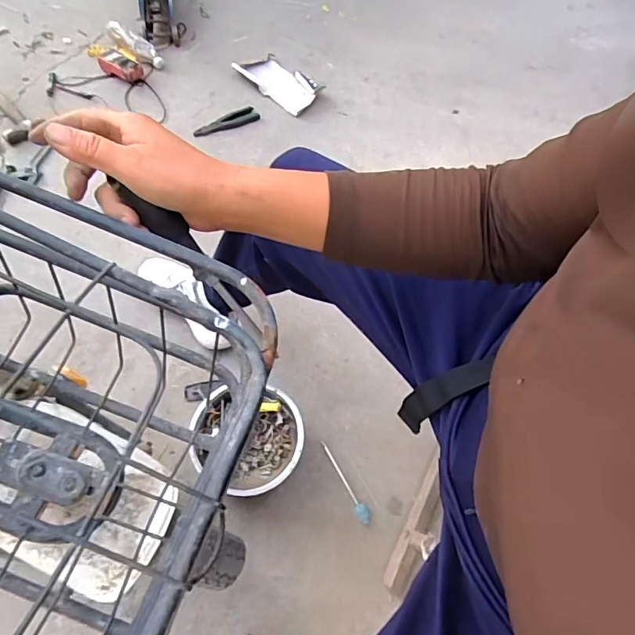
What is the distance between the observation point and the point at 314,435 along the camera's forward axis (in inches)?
32.62

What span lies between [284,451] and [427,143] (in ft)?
3.024

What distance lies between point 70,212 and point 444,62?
57.89 inches

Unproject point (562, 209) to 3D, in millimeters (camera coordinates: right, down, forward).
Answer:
(159, -71, 299)

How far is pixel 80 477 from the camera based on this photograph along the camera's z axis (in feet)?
1.085

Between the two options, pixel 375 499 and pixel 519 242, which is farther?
pixel 375 499

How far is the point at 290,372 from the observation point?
2.895 ft

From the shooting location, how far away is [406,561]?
720mm

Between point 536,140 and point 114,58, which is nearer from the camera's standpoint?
point 114,58

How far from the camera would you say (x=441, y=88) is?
133.9 centimetres

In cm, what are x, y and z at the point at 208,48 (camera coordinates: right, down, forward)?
(-31.3, -77.4, 126.3)

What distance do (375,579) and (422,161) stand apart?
1.015 m

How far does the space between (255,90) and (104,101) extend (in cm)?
39.0

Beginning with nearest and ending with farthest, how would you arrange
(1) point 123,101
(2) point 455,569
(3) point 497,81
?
(2) point 455,569
(1) point 123,101
(3) point 497,81

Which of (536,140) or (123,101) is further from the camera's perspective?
(536,140)

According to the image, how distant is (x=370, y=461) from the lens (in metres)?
0.818

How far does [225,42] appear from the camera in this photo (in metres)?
1.280

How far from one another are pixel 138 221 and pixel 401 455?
0.655 meters

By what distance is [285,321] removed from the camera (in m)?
0.923

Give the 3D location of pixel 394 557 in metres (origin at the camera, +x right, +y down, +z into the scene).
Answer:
(0.119, 0.373, 0.744)

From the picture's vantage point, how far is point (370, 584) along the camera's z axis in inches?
29.00

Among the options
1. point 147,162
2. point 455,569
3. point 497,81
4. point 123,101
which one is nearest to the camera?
point 147,162

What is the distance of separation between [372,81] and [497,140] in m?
0.401
